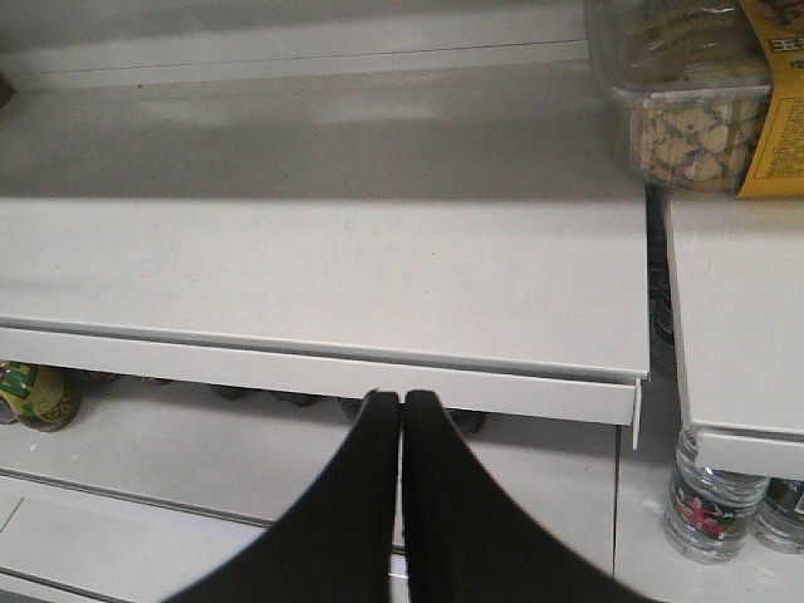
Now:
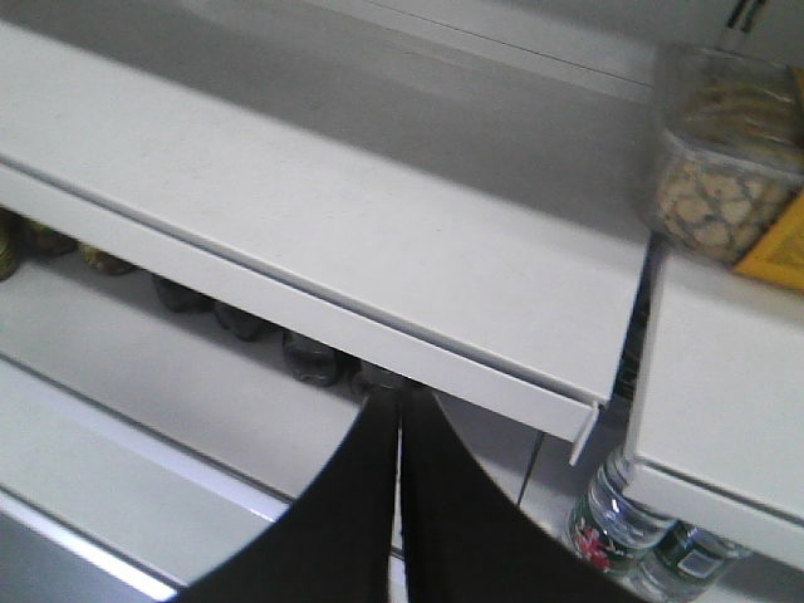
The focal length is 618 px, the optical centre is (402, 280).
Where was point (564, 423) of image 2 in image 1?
[613, 409]
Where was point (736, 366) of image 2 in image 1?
[768, 293]
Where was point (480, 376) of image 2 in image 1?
[513, 386]
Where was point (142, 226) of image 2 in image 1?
[156, 344]
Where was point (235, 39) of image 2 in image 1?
[197, 135]
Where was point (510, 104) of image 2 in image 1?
[469, 106]
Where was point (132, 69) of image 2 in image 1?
[112, 197]
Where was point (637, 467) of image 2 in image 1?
[699, 435]
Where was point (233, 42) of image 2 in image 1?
[195, 139]
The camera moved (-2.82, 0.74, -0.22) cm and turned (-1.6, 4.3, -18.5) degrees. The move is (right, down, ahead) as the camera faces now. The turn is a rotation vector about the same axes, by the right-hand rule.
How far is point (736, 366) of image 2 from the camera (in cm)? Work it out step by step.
Same point in image 1: (768, 293)
Lens distortion: small
Without the rotation = (768, 293) rotated by (1.6, -4.3, 18.5) degrees = (689, 379)
Shift in x = 689 - 736 = -47 px
Pixels from centre = 689 - 402 = 287 px
Depth = (focal length * move right - pixels from centre * move ahead) / shift = (618 * (-2.82) - 287 * (-0.22)) / (-47) = (-1742.76 - (-63.14)) / (-47) = -1679.62 / (-47) = 35.7 cm
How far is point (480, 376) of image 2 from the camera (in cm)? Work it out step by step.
Same point in image 1: (513, 386)
Lens distortion: small
Without the rotation = (513, 386) rotated by (1.6, -4.3, 18.5) degrees = (430, 390)
Shift in x = 430 - 480 = -50 px
Pixels from centre = 430 - 402 = 28 px
Depth = (focal length * move right - pixels from centre * move ahead) / shift = (618 * (-2.82) - 28 * (-0.22)) / (-50) = (-1742.76 - (-6.16)) / (-50) = -1736.6 / (-50) = 34.7 cm
